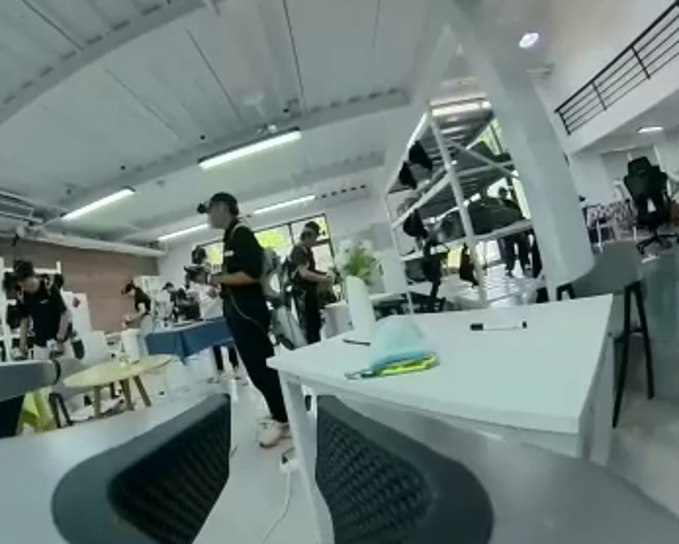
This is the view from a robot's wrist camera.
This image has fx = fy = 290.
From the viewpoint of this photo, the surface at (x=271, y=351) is 1.964 meters away.
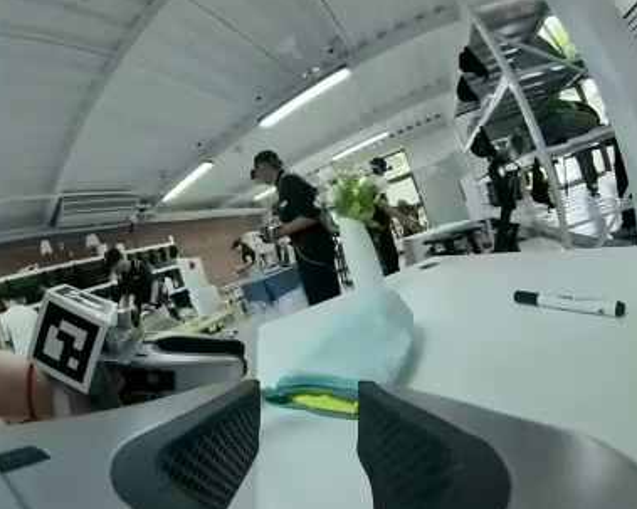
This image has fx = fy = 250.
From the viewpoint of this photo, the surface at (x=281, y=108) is 2.605 meters away.
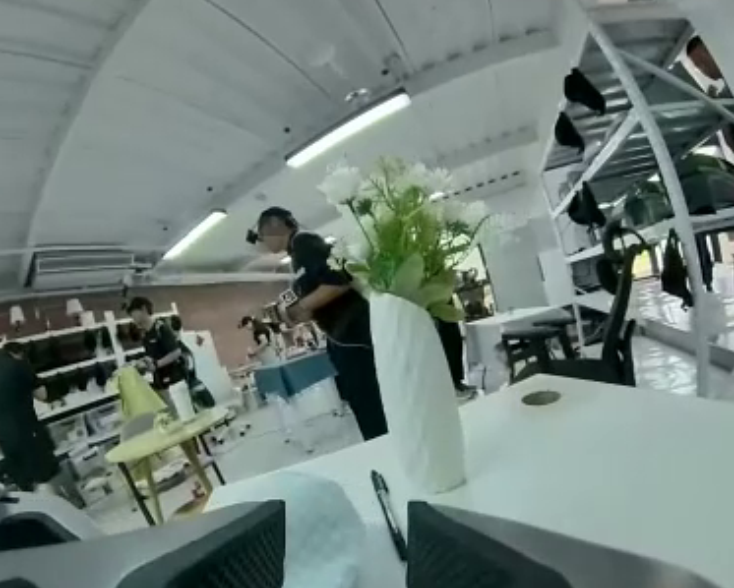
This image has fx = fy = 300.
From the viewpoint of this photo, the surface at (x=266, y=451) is 2.443 meters away.
